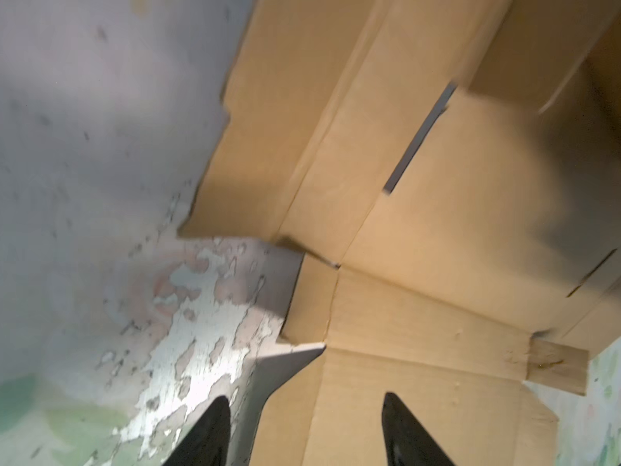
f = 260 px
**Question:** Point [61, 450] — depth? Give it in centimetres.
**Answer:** The camera is 10 cm from point [61, 450].

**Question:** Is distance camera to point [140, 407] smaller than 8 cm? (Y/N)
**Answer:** N

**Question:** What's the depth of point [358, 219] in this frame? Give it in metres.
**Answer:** The camera is 0.16 m from point [358, 219].

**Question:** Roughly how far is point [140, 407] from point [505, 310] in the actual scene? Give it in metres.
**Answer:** That's roughly 0.31 m.

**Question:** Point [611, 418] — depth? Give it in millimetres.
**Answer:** 431 mm from the camera.

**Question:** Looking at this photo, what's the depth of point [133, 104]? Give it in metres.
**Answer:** The depth is 0.12 m.

